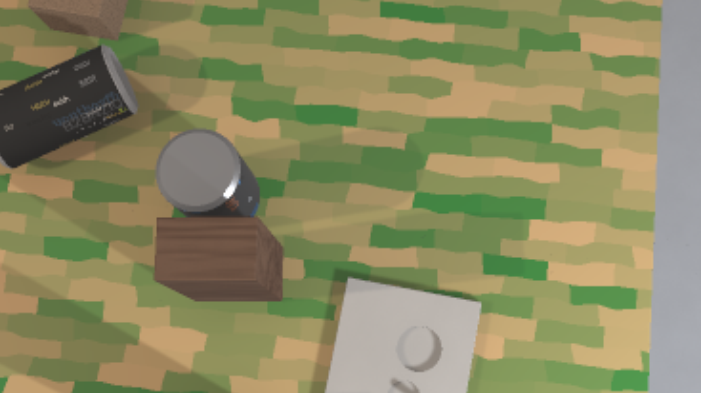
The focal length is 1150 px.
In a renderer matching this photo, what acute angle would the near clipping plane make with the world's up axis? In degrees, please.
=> 79 degrees
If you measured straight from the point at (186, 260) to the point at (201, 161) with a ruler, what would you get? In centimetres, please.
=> 9.1 cm
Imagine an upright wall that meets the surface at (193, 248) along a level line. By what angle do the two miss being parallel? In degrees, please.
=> 90 degrees
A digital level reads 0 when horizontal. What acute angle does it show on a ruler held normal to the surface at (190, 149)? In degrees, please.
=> 90 degrees
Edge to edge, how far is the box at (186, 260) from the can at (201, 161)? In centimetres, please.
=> 1.1 cm
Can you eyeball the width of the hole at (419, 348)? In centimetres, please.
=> 3.8 cm
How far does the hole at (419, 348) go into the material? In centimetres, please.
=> 0.5 cm
